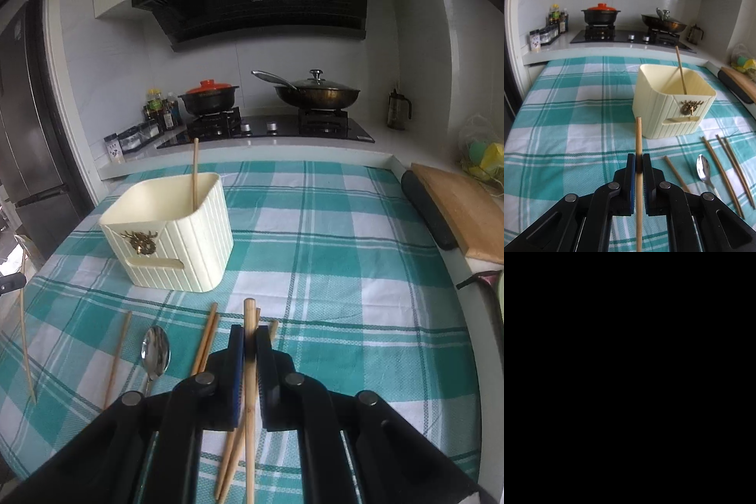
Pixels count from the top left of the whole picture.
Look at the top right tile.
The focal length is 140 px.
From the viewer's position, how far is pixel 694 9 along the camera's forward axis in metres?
0.85

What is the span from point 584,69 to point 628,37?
42.0 cm

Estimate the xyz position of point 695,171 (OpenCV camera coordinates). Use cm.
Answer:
(14.0, 10.1, 26.9)

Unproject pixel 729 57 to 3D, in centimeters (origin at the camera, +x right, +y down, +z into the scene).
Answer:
(73.1, -50.1, 75.1)

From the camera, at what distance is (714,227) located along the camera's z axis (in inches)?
1.68

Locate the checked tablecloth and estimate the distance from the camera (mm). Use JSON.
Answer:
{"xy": [565, 153], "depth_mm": 267}

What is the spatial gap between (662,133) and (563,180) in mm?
231

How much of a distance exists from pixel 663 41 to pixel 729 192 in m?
0.89

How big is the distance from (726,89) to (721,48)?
472 millimetres

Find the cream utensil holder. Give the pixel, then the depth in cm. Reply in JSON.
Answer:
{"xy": [661, 117], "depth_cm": 26.6}

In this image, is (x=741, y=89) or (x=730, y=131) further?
(x=741, y=89)

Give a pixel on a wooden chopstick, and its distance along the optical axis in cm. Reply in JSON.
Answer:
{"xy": [638, 135], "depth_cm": 14.6}

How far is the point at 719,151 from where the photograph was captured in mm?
313

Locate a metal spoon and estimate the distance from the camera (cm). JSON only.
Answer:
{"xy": [704, 169], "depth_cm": 25.7}

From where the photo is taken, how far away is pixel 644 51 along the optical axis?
1.993 ft

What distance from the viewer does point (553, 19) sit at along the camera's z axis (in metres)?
0.66

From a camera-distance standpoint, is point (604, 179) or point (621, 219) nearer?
point (621, 219)

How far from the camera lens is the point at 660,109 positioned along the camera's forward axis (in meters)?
0.25

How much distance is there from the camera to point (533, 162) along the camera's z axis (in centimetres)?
23.8

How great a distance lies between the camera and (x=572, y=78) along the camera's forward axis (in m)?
0.46

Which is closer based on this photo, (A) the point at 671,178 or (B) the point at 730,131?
(A) the point at 671,178
